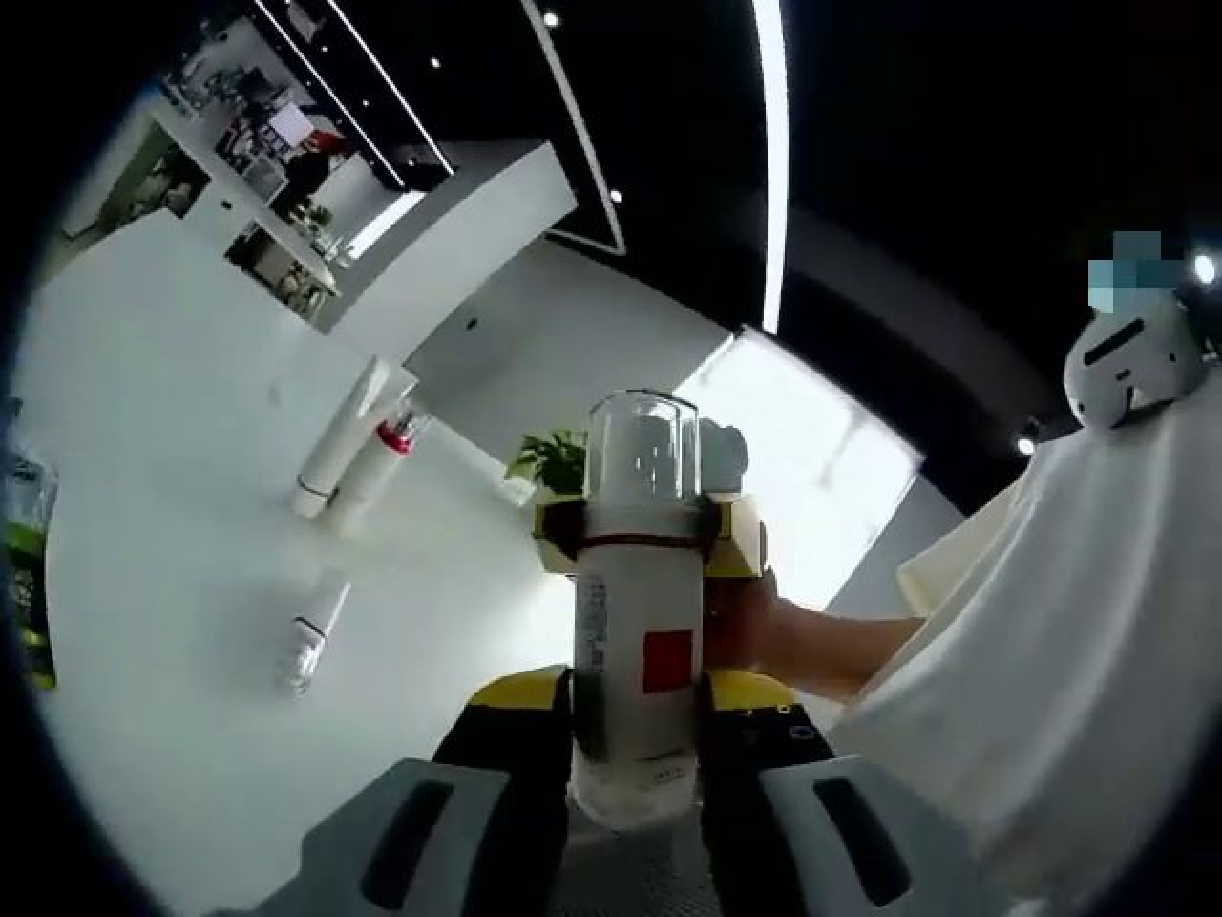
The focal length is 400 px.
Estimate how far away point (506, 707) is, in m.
0.08
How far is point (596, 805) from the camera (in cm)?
8.7
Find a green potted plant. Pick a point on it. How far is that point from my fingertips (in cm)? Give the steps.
Where the fingertips would meet: pixel (622, 638), depth ~ 12.4 cm
Green potted plant: pixel (548, 459), depth ~ 122.1 cm
Ahead = object depth - fingertip depth = 122.1 - 12.4 = 109.7 cm
Right of the fingertips ~ -24.8 cm
Down from the fingertips ~ -12.1 cm
Straight-line distance = sqrt(ahead**2 + right**2 + down**2) = sqrt(109.7**2 + (-24.8)**2 + (-12.1)**2) = 113.1 cm
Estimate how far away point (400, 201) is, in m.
3.79
